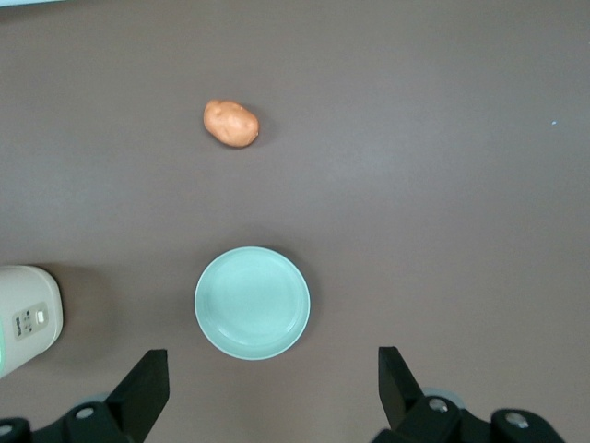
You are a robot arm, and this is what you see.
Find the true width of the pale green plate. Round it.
It measures about 20 cm.
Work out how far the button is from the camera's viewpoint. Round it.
Approximately 56 cm.
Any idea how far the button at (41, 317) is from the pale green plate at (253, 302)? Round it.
About 34 cm apart.
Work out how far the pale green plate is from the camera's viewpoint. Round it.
I'd estimate 63 cm.
